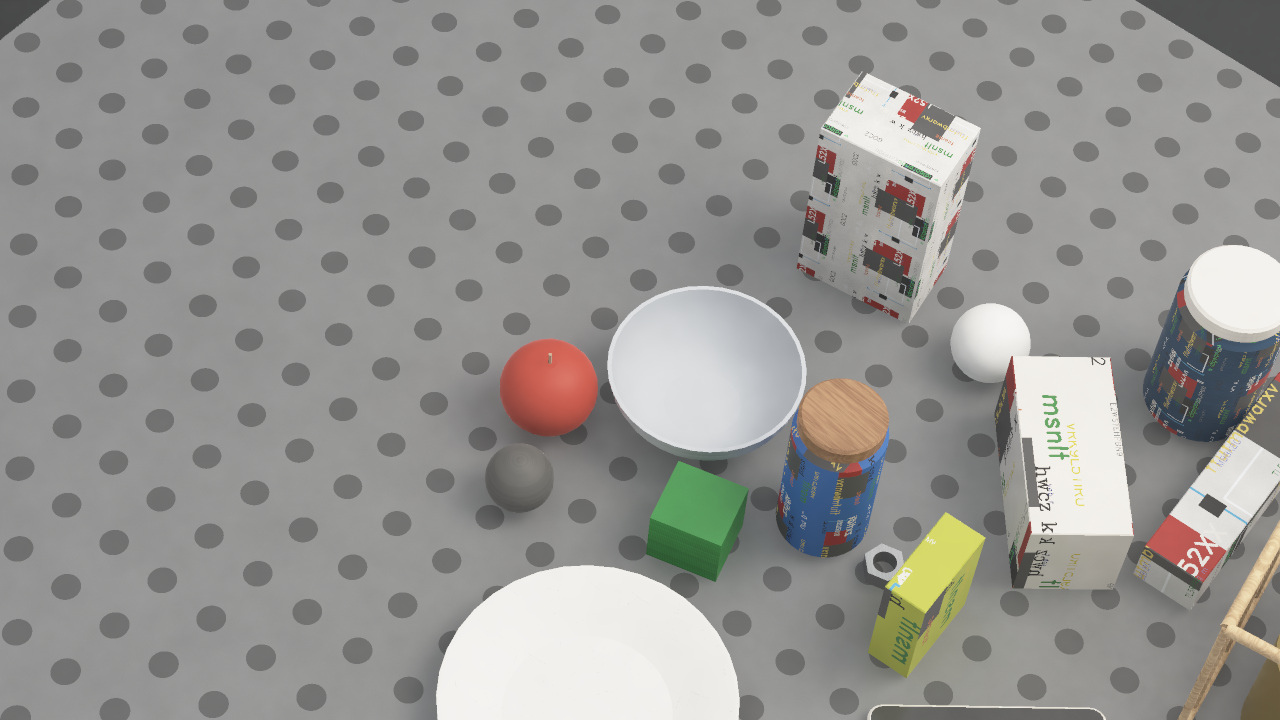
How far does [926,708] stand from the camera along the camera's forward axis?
5.986ft

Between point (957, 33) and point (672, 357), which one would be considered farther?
point (957, 33)

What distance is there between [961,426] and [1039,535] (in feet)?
0.504

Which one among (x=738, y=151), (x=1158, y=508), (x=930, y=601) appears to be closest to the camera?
(x=930, y=601)

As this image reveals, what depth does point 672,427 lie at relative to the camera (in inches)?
76.42

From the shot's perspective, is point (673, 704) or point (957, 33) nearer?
point (673, 704)

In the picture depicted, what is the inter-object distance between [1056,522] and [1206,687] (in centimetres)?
14.5

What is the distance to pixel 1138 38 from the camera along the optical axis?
2.172m

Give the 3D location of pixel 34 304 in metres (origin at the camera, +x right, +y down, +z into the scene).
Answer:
(-0.434, -0.040, 1.975)

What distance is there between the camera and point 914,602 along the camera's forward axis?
177.3 centimetres

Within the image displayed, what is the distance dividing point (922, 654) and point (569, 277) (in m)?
0.390

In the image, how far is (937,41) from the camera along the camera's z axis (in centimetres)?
215.9

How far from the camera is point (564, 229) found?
80.23 inches

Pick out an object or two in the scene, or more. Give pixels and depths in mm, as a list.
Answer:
- jar (832,467): 1794 mm
- block (696,521): 1848 mm

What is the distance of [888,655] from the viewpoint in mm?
1839

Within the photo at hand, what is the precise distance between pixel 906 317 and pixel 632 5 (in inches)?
14.04

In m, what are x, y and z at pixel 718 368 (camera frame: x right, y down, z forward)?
(0.056, 0.006, 1.971)

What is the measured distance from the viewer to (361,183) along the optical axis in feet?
6.730
